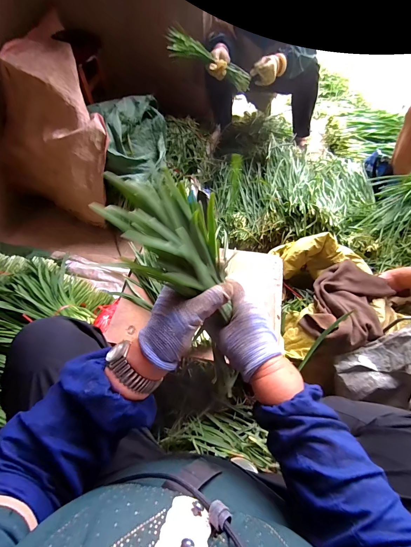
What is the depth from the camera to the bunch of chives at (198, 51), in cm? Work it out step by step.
Opposite edges: (166, 36), (249, 88)
Physical span parallel to the image plane: about 38.2 cm
Apparent span = sqrt((249 - 166)^2 + (88 - 36)^2) = 98 px
Focal length: about 260 px
Depth = focal length * physical span / apparent span = 260 * 38.2 / 98 = 101.3 cm
